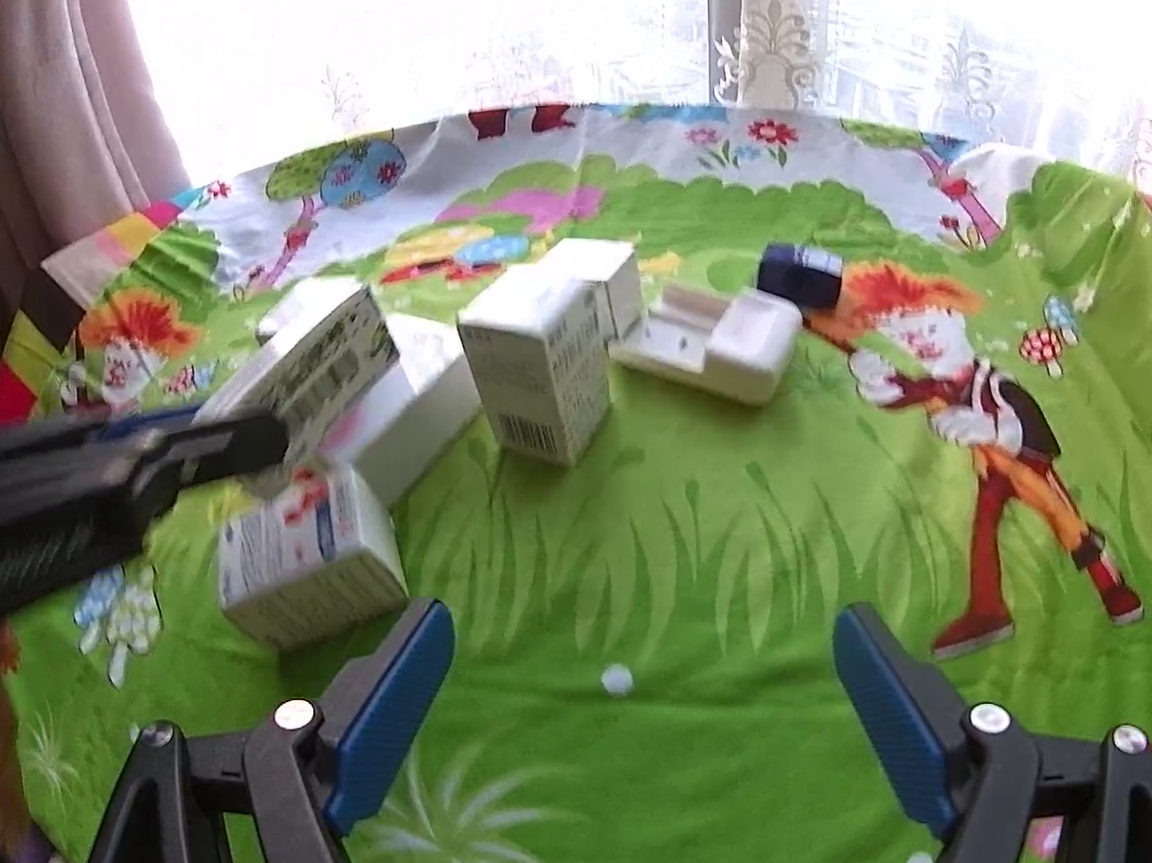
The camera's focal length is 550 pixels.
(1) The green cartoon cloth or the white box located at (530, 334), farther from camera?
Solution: the white box
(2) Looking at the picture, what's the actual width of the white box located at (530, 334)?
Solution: 2.1 inches
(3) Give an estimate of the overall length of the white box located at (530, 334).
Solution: 3.2 inches
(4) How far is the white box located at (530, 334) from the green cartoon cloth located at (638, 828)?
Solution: 6.5 inches
